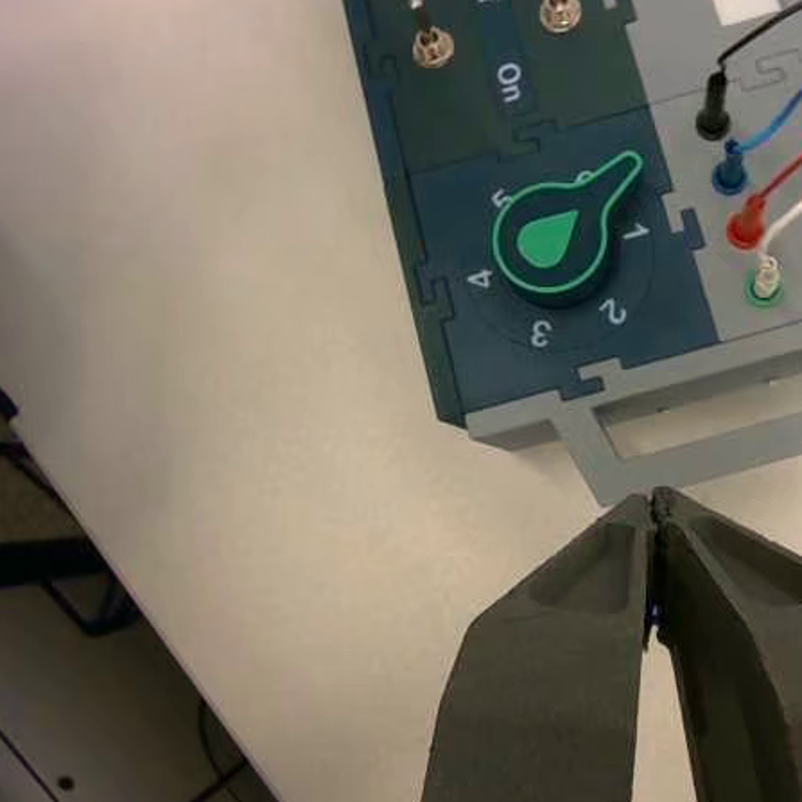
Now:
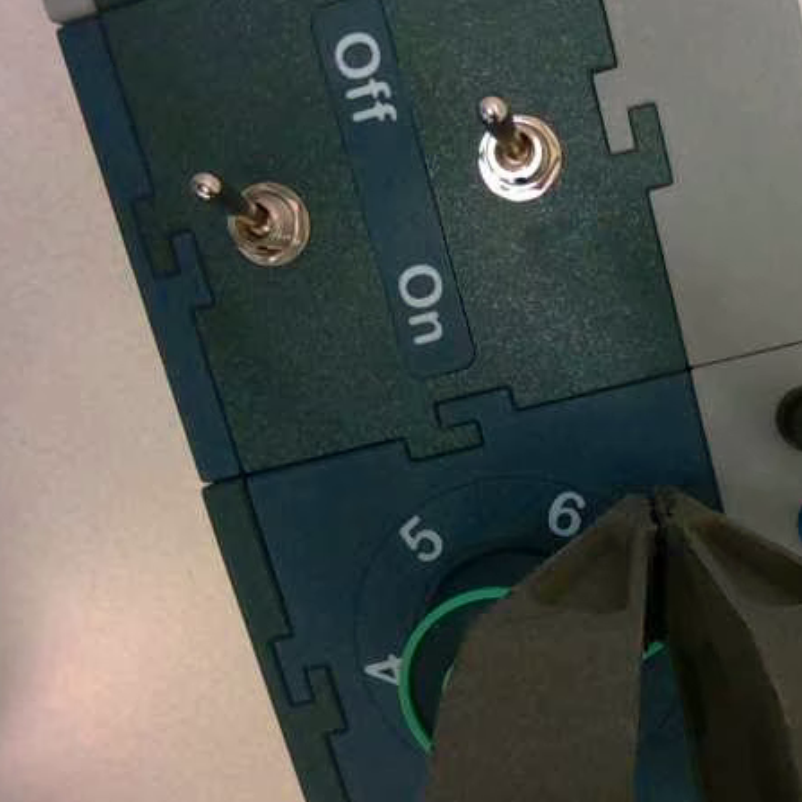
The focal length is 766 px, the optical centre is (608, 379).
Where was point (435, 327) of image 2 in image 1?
[515, 92]
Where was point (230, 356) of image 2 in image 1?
[407, 114]
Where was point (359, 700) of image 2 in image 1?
[463, 298]
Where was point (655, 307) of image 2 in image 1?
[630, 77]
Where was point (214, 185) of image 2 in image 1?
[418, 3]
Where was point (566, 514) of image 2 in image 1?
[584, 179]
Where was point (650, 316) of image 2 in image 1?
[627, 81]
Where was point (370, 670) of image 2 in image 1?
[470, 279]
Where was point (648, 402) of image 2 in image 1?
[627, 123]
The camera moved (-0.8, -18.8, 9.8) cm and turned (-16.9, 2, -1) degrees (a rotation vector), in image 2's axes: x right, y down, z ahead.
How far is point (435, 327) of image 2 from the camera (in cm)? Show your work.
In image 1: (515, 92)
Lens distortion: small
Without the rotation = (515, 92) rotated by (16.9, -2, 1) degrees = (476, -212)
Parallax in y = -212 - 327 = -539 px
Pixels from centre = -212 - 379 = -591 px
Depth = (focal length * move down - pixels from centre * move ahead) / parallax = (766 * (-18.8) - (-591) * 9.8) / (-539) = (-14400.8 - (-5791.8)) / (-539) = -8609 / (-539) = 16.0 cm
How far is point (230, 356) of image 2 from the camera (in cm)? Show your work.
In image 1: (407, 114)
Lens distortion: small
Without the rotation = (407, 114) rotated by (16.9, -2, 1) degrees = (349, -187)
Parallax in y = -187 - 356 = -543 px
Pixels from centre = -187 - 379 = -566 px
Depth = (focal length * move down - pixels from centre * move ahead) / parallax = (766 * (-18.8) - (-566) * 9.8) / (-543) = (-14400.8 - (-5546.8)) / (-543) = -8854 / (-543) = 16.3 cm
